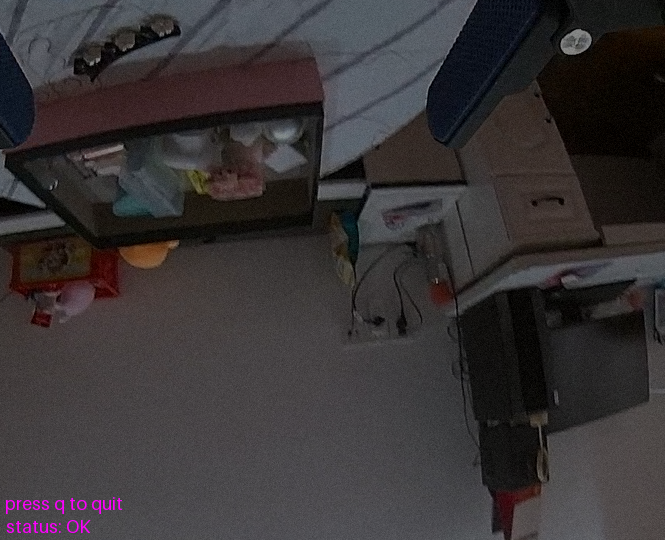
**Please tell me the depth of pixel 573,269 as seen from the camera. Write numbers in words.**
one hundred twenty-one centimetres

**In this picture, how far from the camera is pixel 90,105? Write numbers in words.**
thirty-five centimetres

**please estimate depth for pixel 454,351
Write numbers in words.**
one hundred fifty-nine centimetres

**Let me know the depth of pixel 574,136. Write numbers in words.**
one hundred ninety-six centimetres

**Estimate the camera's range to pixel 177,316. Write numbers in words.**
one hundred fifty centimetres

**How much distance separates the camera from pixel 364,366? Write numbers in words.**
one hundred fifty-four centimetres

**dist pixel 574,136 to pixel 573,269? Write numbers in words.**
one hundred seven centimetres

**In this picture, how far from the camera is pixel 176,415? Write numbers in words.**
one hundred forty-one centimetres

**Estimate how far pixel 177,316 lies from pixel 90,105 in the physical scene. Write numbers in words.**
one hundred twenty-three centimetres

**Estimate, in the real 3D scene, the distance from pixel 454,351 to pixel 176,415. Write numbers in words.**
ninety-five centimetres

